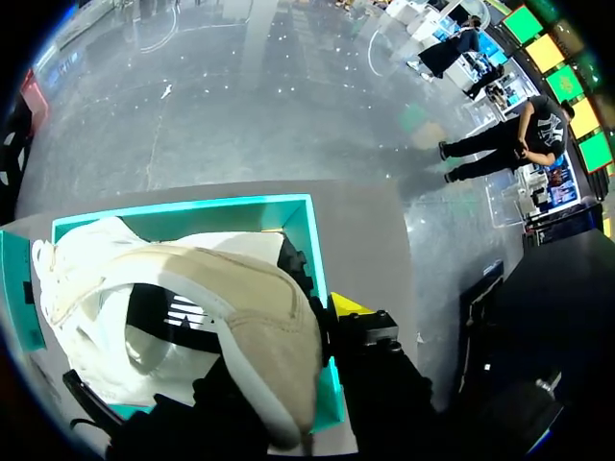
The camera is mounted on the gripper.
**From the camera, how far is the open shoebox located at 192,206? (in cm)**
17.6cm

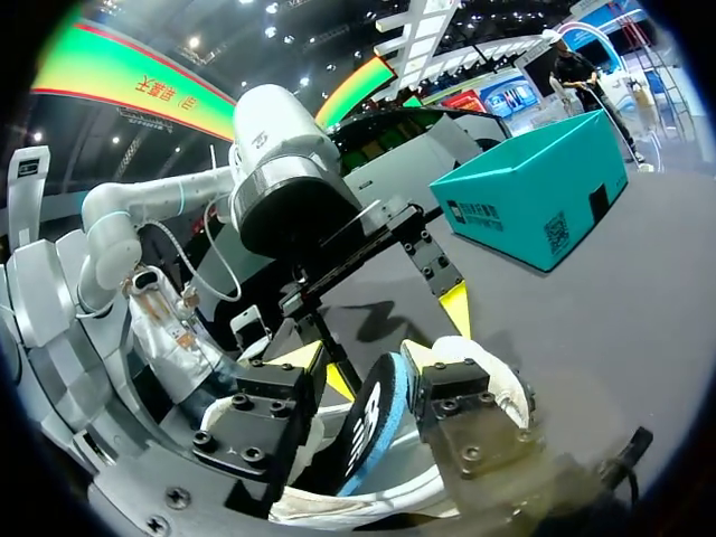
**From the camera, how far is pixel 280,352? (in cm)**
54.6cm

